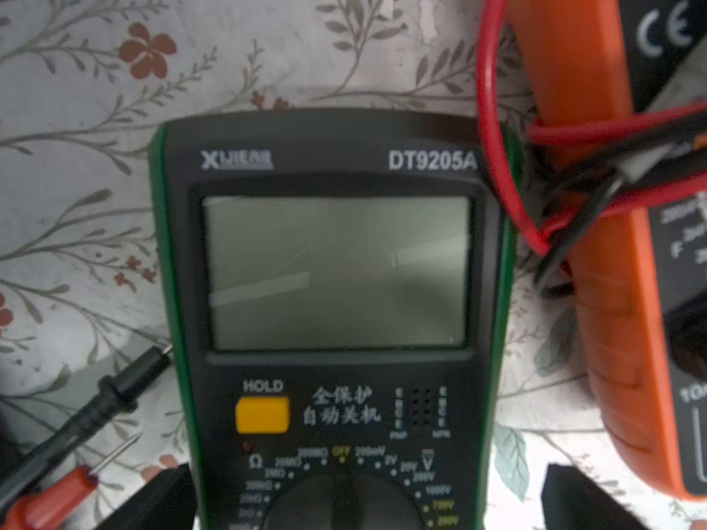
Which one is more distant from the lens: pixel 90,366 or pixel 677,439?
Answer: pixel 90,366
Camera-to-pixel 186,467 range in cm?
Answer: approximately 9.6 centimeters
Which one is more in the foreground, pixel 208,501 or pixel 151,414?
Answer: pixel 208,501
